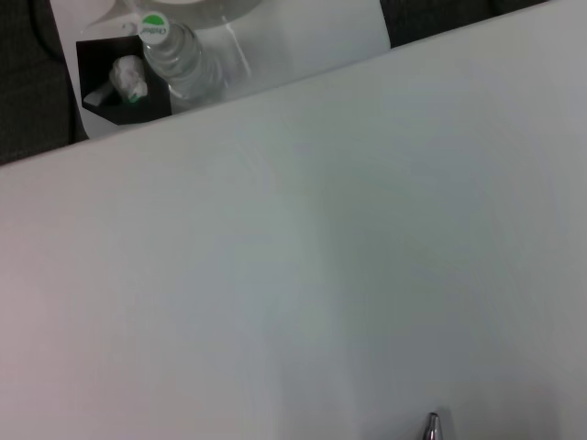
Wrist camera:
The straight-line distance between the surface at (296, 382) and the surface at (381, 412) is 0.030 m.
The surface at (15, 223) lies at roughly 0.195 m from the camera.
The surface at (159, 314) has a depth from the camera of 0.193 m.
The depth of the surface at (381, 412) is 0.190 m.
Seen from the camera, of the surface at (36, 16) and the surface at (426, 421) the further one is the surface at (36, 16).
